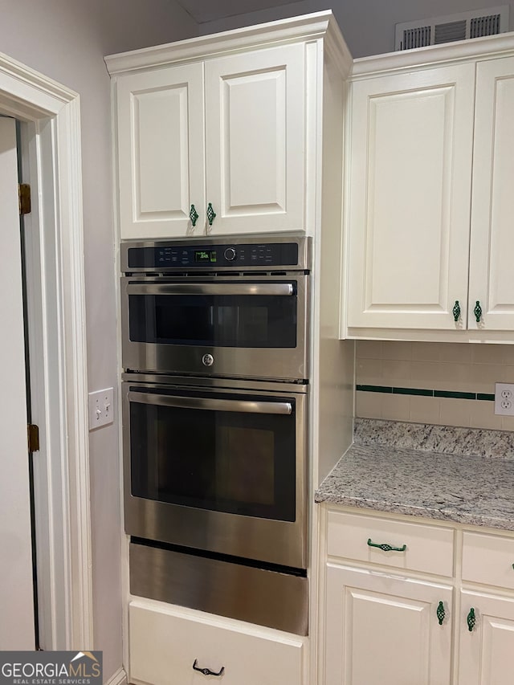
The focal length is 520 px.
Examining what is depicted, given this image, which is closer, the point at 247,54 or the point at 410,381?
the point at 247,54

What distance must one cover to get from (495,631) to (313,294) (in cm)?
111

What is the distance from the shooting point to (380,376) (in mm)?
2168

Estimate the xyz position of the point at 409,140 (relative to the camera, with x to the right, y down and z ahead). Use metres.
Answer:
(0.51, -0.67, 1.75)

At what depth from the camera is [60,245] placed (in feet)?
5.31

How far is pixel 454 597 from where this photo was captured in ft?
5.06

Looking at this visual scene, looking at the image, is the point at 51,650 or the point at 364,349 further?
the point at 364,349

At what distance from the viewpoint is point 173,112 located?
1.74 m

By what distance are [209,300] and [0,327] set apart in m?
0.64

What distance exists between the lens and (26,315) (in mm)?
1686

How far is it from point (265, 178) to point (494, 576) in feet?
4.44

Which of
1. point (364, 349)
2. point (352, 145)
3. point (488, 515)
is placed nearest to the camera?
point (488, 515)

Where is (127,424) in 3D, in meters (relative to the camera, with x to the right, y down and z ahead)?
(-0.47, 0.30, 1.91)

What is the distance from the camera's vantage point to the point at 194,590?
1.84m

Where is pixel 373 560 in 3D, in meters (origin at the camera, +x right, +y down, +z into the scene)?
(0.36, 0.68, 1.64)

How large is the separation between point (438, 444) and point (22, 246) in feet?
5.53

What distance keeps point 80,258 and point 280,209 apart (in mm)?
656

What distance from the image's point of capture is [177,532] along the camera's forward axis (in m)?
1.85

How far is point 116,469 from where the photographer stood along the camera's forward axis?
1.94m

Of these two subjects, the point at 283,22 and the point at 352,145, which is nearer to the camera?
the point at 283,22

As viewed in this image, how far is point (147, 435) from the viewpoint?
1.88 m

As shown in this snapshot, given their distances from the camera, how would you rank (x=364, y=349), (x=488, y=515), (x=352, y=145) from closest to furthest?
(x=488, y=515), (x=352, y=145), (x=364, y=349)

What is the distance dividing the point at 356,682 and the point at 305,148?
1.68 m
